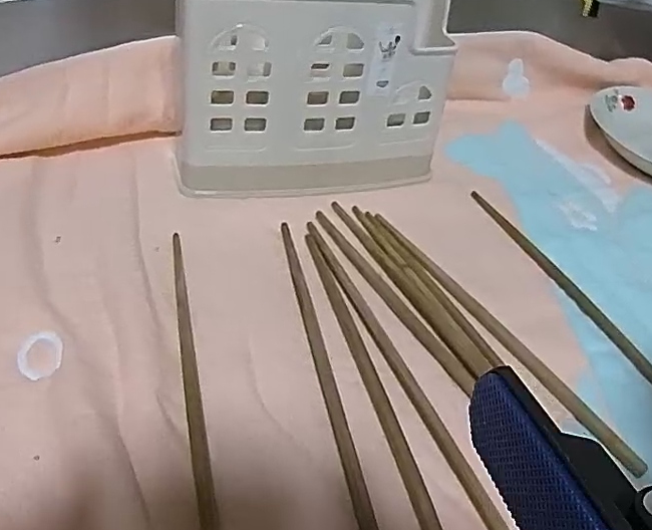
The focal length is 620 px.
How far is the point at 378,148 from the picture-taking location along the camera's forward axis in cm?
43.2

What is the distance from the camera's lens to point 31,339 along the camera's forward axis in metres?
0.29

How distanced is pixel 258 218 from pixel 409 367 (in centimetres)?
14.8

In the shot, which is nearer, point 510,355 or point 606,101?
point 510,355

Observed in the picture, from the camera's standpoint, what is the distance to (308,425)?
28.1 cm

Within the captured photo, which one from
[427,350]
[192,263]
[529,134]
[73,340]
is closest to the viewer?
[73,340]

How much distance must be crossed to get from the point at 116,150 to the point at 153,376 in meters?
0.22

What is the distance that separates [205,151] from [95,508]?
245 mm

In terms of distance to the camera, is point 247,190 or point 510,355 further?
point 247,190

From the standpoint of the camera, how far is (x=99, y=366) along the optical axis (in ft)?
0.93

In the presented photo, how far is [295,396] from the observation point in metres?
0.29

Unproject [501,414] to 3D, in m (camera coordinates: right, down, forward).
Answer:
(0.031, 0.027, 0.105)

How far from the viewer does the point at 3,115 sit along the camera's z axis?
0.40 meters

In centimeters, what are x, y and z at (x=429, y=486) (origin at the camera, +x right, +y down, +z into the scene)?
(4.9, 9.9, 26.3)

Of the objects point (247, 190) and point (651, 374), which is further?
point (247, 190)

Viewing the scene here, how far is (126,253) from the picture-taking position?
0.35 meters

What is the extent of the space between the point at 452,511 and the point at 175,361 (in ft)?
0.49

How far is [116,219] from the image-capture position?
1.232ft

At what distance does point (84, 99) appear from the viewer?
1.361 ft

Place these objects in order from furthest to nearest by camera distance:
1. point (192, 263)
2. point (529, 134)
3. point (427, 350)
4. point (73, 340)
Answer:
1. point (529, 134)
2. point (192, 263)
3. point (427, 350)
4. point (73, 340)

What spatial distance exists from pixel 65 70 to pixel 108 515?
329 millimetres

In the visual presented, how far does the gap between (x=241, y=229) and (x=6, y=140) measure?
0.19 metres

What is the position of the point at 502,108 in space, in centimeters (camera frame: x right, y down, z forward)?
(17.9, -15.0, 58.8)
